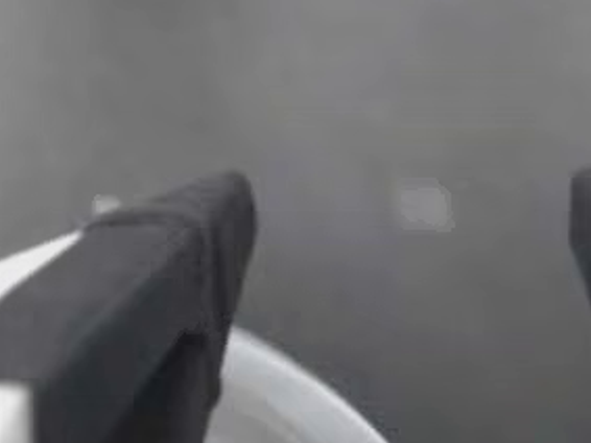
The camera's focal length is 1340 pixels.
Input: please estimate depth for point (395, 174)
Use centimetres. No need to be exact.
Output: 46
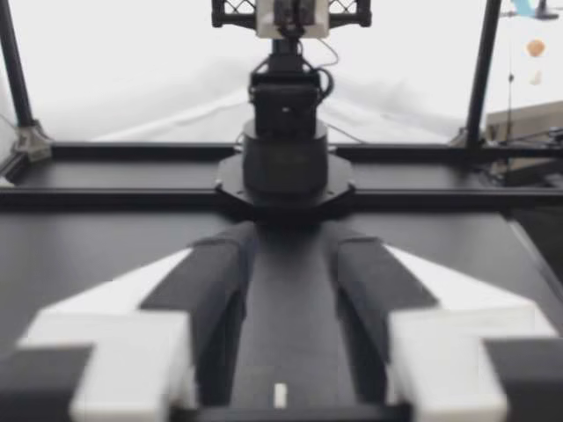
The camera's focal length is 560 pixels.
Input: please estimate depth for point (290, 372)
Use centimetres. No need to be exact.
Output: 50
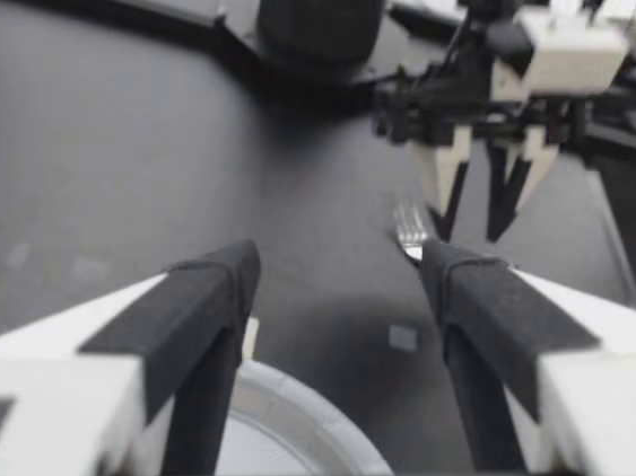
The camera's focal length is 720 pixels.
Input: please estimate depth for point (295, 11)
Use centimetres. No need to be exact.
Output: 62
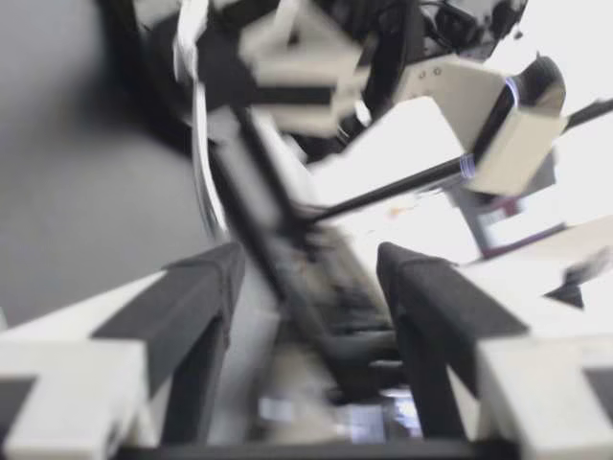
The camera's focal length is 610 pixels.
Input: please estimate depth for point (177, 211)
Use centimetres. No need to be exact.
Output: 62
